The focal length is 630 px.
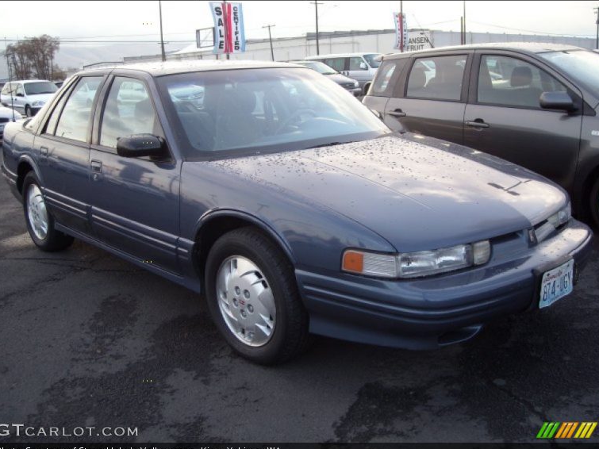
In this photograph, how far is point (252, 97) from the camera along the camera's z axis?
3.94 m

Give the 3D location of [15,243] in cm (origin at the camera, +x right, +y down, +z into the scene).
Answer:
(-260, 17, 577)

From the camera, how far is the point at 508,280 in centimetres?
272

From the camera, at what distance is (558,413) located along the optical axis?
8.76 ft

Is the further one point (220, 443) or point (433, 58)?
point (433, 58)

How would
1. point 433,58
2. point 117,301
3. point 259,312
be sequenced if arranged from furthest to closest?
point 433,58 > point 117,301 > point 259,312

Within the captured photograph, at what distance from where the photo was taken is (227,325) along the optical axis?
133 inches

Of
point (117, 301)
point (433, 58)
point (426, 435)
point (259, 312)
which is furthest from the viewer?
point (433, 58)

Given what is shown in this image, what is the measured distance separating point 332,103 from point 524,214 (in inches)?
66.9

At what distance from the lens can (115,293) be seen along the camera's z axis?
174 inches

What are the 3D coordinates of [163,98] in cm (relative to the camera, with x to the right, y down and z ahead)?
(-81, -75, 375)

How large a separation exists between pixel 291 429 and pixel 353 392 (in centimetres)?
41

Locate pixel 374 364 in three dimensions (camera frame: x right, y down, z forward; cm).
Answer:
(39, 72, 323)

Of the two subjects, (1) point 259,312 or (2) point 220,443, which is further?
(1) point 259,312

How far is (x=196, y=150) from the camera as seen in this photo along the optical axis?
3.54 meters

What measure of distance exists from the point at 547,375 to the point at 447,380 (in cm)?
47

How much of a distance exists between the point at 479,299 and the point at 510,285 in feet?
0.58

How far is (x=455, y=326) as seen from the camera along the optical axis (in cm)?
265

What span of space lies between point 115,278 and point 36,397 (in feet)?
5.68

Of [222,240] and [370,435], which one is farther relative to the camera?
[222,240]

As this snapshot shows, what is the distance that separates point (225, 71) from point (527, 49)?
2858 mm

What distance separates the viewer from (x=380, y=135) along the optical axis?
13.5ft

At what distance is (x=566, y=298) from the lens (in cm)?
389
